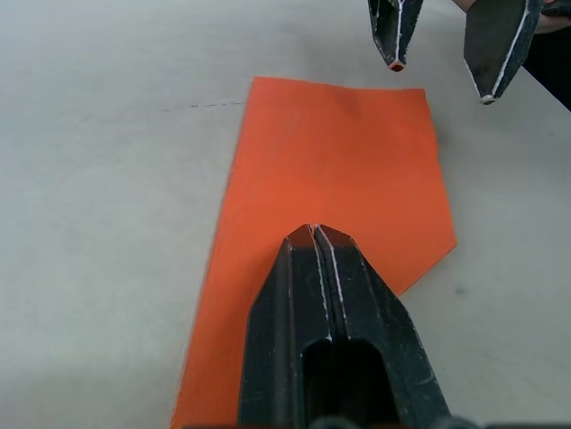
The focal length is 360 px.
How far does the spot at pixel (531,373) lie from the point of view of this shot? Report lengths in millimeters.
85
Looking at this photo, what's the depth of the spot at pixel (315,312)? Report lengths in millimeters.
61
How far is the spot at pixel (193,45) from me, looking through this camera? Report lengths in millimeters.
161
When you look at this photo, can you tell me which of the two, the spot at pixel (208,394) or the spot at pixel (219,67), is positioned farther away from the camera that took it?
spot at pixel (219,67)
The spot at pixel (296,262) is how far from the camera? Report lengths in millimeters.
74
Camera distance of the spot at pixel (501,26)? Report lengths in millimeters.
114
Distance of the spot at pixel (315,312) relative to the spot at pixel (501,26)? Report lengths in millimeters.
114
